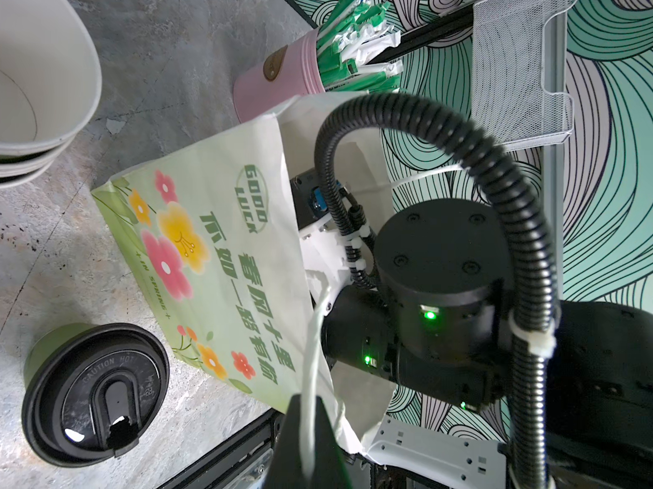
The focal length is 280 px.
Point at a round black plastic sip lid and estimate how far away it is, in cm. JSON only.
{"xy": [95, 394], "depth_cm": 18.7}
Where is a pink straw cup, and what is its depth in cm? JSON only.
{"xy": [287, 76], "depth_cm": 37.0}
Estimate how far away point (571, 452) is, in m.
0.126
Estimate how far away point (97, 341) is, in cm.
19.7
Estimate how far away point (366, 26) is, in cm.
34.9
